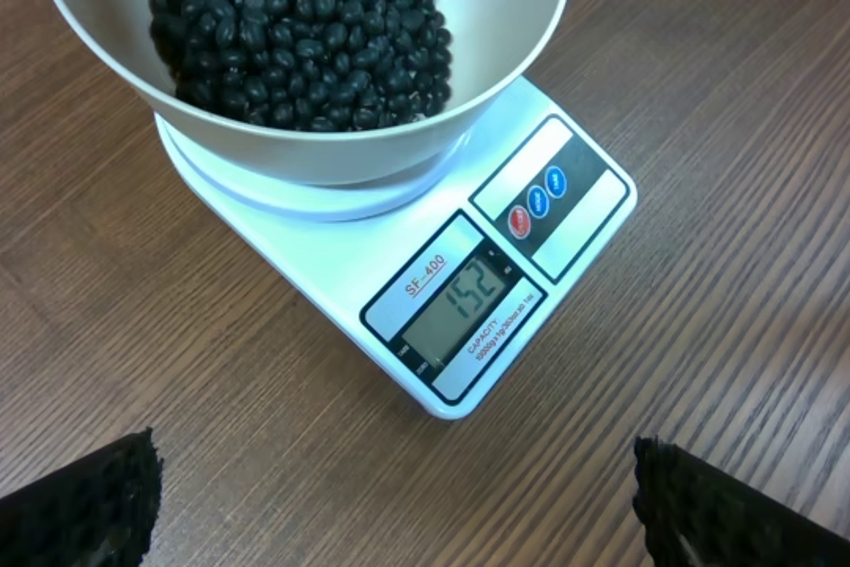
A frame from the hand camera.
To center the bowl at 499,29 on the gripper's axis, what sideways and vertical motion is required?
To line the gripper up with the bowl at 499,29 in its own frame, it should move 3.7 cm to the right and 7.4 cm up.
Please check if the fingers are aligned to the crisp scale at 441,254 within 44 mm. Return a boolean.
true
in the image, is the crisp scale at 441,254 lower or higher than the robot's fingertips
The crisp scale at 441,254 is higher in the image.
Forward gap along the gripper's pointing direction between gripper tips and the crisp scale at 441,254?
Looks like 13.5 cm.
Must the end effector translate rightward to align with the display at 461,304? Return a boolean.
true
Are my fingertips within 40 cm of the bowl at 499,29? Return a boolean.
true
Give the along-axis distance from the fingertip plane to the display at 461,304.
12.4 cm.
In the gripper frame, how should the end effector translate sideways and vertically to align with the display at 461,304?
Move the gripper 2.3 cm to the right and 3.3 cm down.
